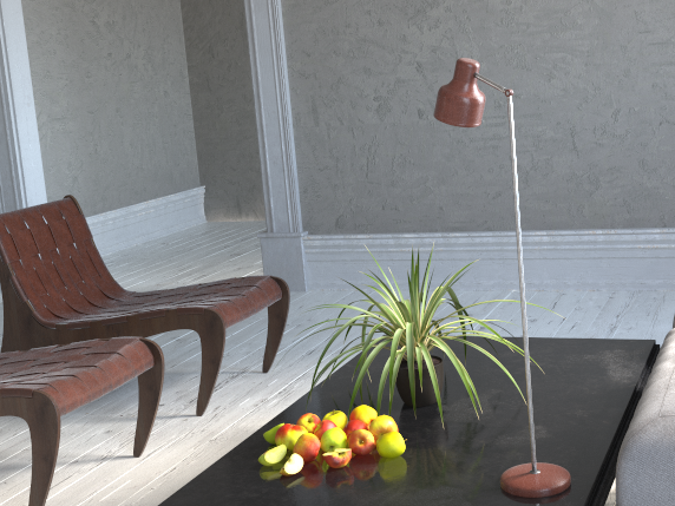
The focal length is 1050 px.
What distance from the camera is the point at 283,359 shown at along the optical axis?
4200mm

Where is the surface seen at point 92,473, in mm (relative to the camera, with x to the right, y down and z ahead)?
(-726, 654, 3161)

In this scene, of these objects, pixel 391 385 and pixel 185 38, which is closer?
pixel 391 385

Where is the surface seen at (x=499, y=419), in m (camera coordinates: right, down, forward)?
(0.38, 0.39, 2.43)

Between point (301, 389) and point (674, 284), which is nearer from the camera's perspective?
point (301, 389)

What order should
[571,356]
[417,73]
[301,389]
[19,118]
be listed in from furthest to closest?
[19,118] > [417,73] > [301,389] > [571,356]

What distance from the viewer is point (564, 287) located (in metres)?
4.89

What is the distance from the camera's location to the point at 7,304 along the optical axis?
3831mm

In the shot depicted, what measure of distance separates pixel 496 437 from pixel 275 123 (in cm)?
325

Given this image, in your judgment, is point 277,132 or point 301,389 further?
point 277,132

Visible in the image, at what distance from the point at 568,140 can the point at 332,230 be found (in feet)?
4.25

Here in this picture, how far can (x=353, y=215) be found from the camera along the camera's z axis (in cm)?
528

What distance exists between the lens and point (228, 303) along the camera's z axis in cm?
362

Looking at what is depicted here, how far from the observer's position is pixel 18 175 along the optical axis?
6042mm

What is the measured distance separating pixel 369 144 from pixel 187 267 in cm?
178

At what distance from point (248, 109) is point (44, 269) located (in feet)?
14.1

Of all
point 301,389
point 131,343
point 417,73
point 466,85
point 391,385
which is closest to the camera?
point 466,85

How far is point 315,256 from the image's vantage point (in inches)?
212

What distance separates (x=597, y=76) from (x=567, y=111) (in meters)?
0.21

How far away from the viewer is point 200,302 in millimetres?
3713

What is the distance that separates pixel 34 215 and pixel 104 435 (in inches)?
38.7

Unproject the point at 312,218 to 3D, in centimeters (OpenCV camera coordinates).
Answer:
(-13, -18, 537)

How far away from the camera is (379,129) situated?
513cm
